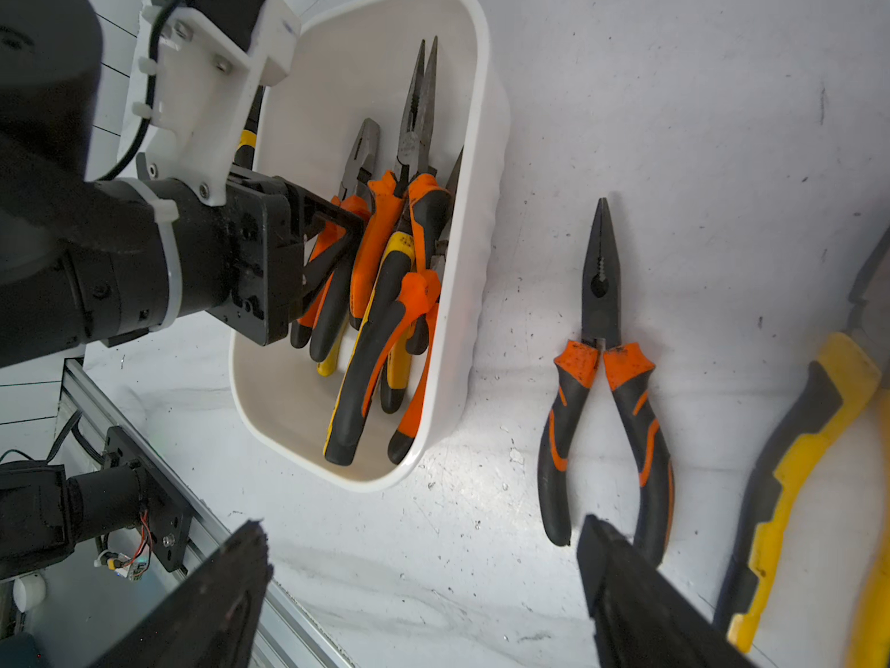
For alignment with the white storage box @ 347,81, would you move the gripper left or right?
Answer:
left
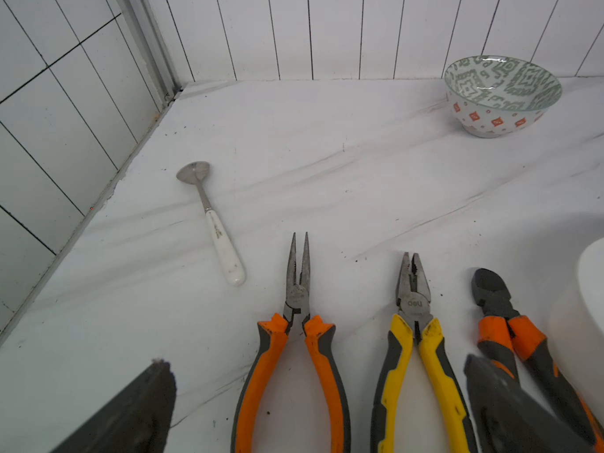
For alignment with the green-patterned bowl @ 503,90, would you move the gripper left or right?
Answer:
right
